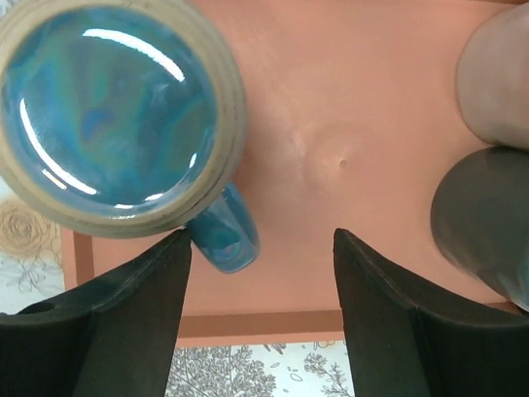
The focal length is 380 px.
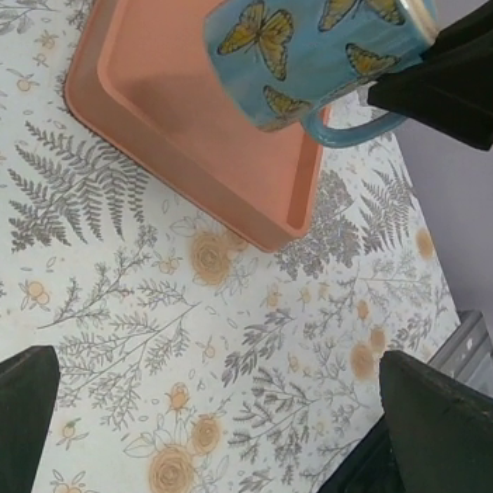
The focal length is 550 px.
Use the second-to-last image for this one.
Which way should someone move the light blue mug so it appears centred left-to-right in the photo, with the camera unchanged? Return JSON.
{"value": "right"}
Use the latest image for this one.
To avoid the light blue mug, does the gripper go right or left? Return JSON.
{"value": "left"}
